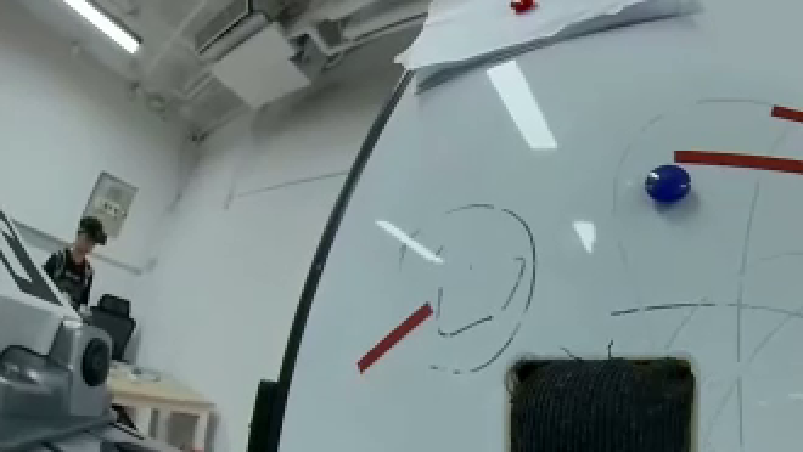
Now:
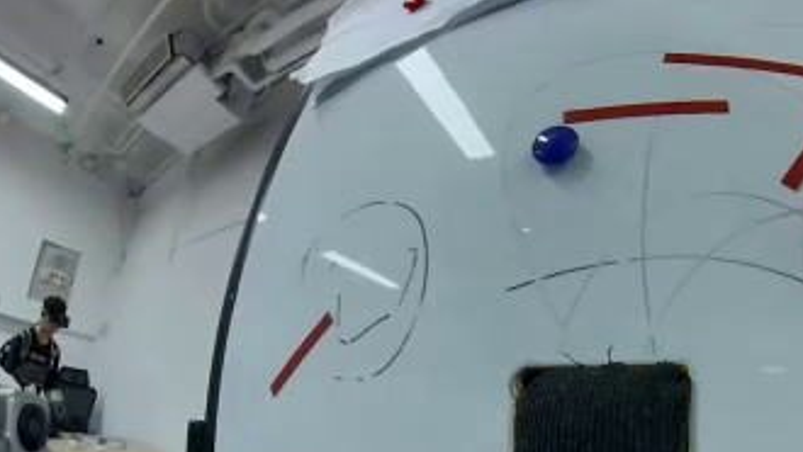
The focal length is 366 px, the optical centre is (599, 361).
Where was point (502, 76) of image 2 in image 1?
[615, 101]
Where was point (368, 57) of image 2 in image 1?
[476, 53]
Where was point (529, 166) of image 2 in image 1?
[640, 198]
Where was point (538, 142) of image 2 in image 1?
[651, 177]
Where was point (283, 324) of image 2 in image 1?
[376, 305]
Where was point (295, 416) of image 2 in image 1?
[382, 397]
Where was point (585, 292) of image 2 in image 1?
[683, 328]
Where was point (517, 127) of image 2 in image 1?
[629, 157]
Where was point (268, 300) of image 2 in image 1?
[361, 279]
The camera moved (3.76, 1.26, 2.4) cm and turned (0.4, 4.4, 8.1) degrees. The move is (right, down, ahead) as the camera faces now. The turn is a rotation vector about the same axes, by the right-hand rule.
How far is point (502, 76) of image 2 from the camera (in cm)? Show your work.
Same point in image 1: (615, 101)
Lens distortion: too large to triangulate
Depth ≈ 23.3 cm
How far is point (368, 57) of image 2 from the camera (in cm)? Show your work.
Same point in image 1: (476, 53)
Lens distortion: too large to triangulate
Depth ≈ 26.3 cm
